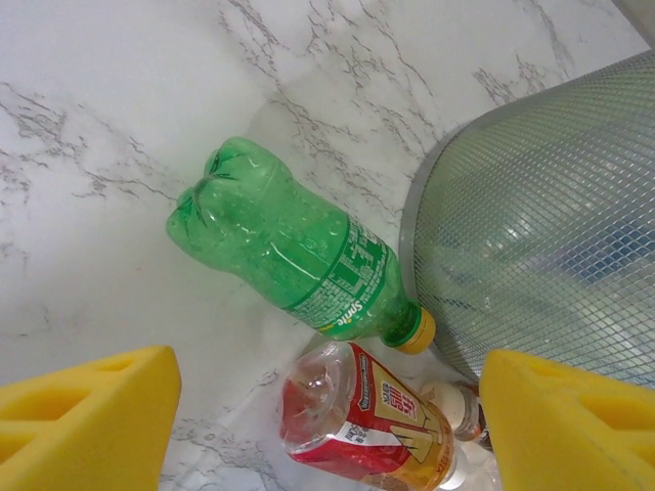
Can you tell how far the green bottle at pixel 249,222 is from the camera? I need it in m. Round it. It's roughly 0.18 m from the lens.
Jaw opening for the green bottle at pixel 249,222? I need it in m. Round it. Looks like 0.06 m.
